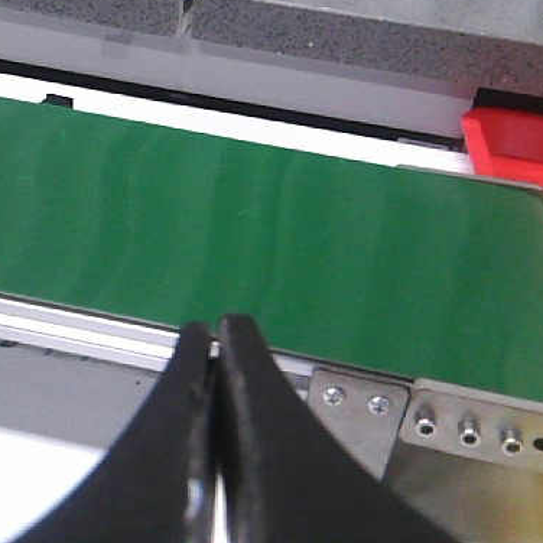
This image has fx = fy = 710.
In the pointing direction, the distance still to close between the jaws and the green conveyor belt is 16.6 centimeters.
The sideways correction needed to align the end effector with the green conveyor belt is 7.3 centimeters to the right.
